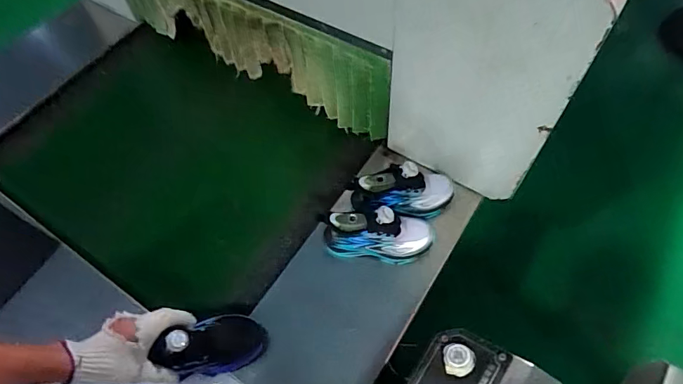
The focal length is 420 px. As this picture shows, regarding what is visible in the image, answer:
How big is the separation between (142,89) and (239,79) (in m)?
0.322

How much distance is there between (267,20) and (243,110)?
0.948 ft

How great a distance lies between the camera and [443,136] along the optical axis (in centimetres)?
77.5

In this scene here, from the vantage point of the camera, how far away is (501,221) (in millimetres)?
1107

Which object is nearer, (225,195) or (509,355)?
(509,355)

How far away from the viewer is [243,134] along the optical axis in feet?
3.560

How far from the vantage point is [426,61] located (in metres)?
0.656

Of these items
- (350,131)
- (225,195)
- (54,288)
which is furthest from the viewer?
(225,195)

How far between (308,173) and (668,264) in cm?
132.0

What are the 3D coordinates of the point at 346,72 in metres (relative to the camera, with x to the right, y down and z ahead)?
(0.010, -0.223, 0.793)

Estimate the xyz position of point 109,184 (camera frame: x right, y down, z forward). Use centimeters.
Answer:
(-60.6, -1.9, 110.5)

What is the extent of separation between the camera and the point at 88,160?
111.2 centimetres

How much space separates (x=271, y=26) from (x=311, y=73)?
11.7 cm

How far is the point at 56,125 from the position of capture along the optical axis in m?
1.114

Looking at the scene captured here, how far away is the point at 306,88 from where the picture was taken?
904 mm

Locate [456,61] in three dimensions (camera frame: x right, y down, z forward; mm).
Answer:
(169, -192, 623)

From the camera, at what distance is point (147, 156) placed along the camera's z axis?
44.53 inches

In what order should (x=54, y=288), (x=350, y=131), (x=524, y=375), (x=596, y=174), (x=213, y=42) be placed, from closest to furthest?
(x=524, y=375)
(x=54, y=288)
(x=350, y=131)
(x=213, y=42)
(x=596, y=174)

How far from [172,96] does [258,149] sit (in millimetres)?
285

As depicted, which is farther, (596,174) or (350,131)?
(596,174)

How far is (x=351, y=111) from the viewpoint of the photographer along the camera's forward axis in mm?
863

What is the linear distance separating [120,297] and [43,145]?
0.566 meters

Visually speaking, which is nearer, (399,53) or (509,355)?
(509,355)
